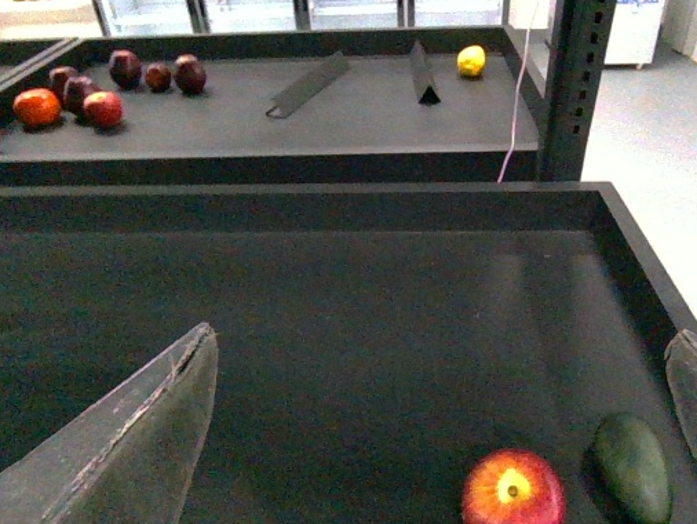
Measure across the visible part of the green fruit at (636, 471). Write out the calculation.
Actual size ≈ 5.4 cm
Endpoints: (604, 483), (665, 461)
Apparent size = sqrt((665 - 604)^2 + (483 - 461)^2) = 65 px
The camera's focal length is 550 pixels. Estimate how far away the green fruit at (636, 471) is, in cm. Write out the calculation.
Depth = focal length * actual size / apparent size = 550 * 5.4 / 65 = 45.7 cm
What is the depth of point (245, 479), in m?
0.502
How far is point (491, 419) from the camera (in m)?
0.550
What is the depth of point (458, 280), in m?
0.737
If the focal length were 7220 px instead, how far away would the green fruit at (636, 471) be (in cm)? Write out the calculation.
Depth = focal length * actual size / apparent size = 7220 * 5.4 / 65 = 599.8 cm
